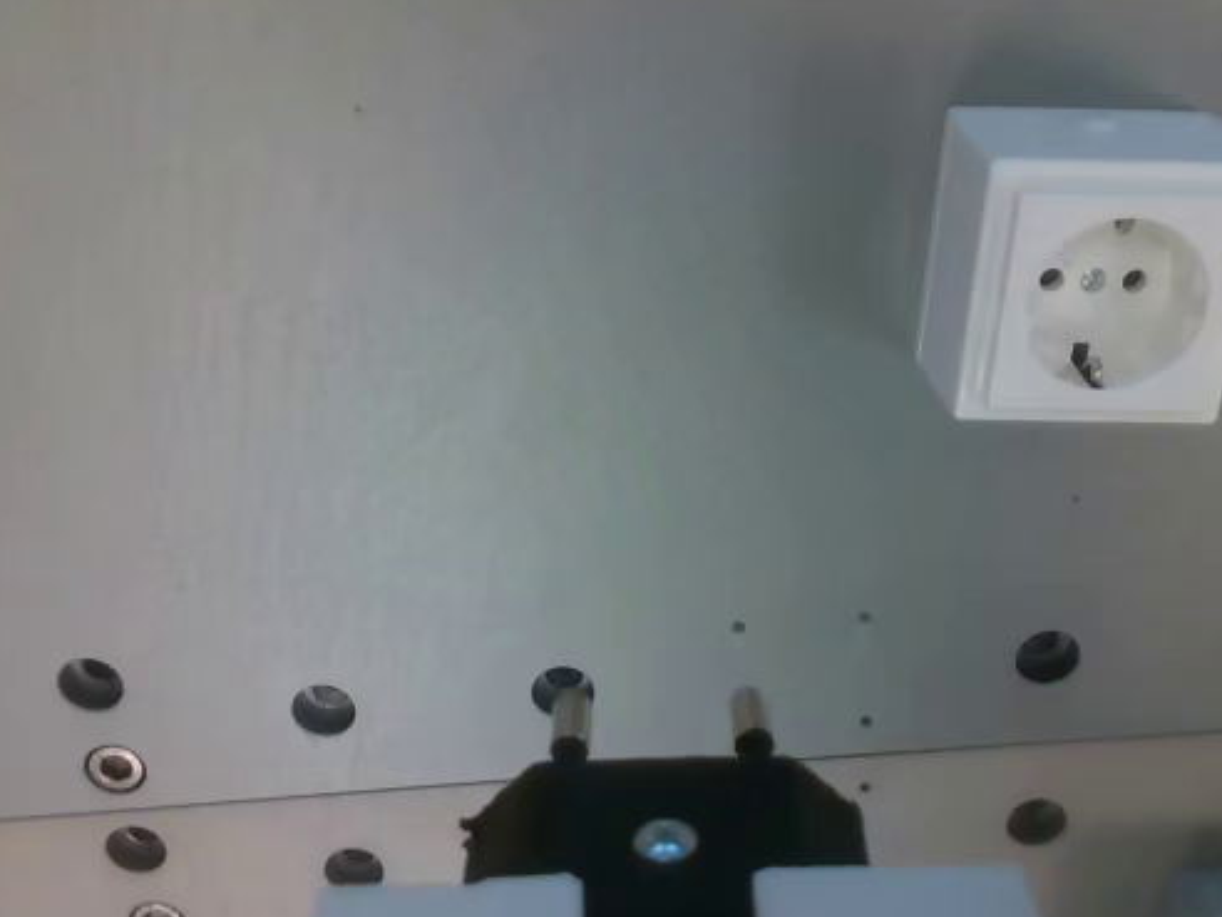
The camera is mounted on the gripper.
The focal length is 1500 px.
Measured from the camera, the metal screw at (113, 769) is 17.8 inches away.
